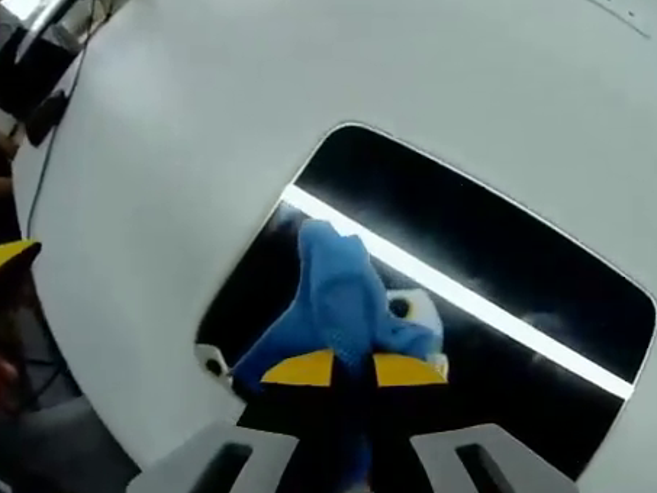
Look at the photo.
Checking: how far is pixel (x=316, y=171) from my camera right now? 0.159 meters
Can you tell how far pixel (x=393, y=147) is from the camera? 0.152 meters
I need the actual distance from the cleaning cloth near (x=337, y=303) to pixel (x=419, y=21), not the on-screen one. 0.208 meters
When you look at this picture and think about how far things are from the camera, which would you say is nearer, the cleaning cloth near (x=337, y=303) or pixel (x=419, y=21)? the cleaning cloth near (x=337, y=303)
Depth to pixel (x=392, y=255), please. 0.141 meters
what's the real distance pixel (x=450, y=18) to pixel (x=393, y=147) 0.133 meters
